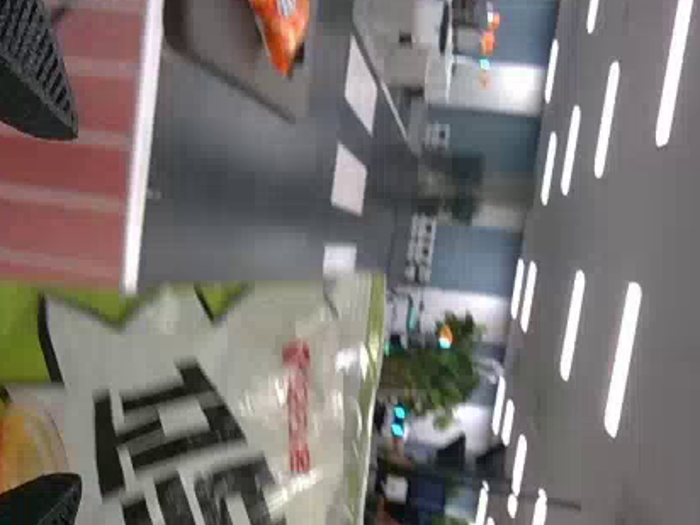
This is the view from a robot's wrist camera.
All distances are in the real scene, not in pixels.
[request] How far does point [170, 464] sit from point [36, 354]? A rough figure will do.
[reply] Estimated: 6 centimeters.
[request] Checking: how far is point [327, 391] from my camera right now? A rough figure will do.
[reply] Looks like 22 centimeters.
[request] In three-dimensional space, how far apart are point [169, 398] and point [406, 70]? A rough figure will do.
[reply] Somewhere around 705 centimeters.
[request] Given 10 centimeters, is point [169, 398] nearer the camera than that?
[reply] no
